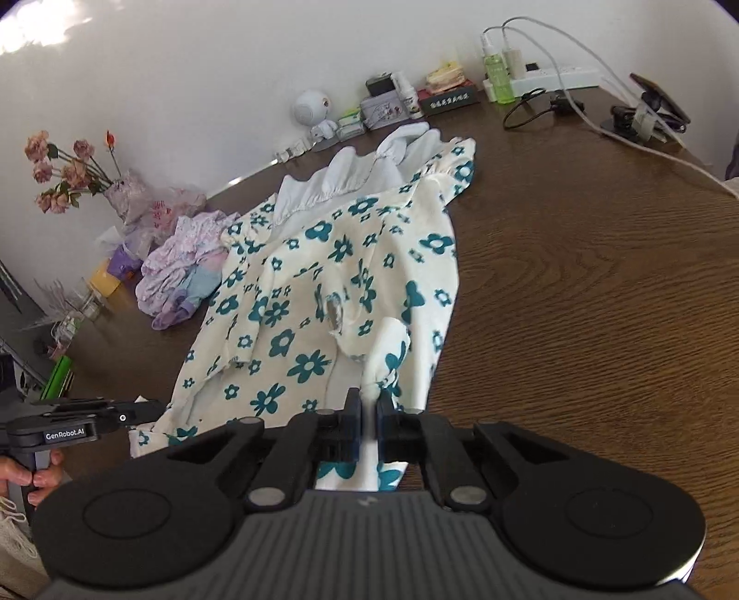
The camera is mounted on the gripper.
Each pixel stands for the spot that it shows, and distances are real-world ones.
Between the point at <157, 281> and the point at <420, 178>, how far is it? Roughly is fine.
41 cm.
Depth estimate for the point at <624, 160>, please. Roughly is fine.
25 cm.
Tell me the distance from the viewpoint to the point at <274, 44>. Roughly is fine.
54 cm.
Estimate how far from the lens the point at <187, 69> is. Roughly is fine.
59 cm.
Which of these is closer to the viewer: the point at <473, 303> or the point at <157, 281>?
The point at <473, 303>.
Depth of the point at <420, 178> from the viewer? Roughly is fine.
33 cm.
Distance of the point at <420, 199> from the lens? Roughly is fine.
31 cm.
